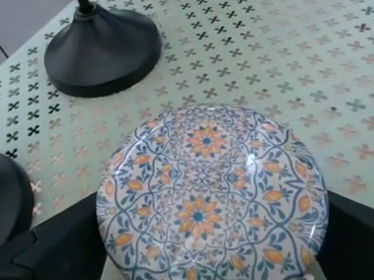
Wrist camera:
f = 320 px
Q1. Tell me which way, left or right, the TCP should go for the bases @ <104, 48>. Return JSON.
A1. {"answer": "left"}

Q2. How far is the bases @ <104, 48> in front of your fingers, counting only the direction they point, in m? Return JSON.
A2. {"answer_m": 0.073}

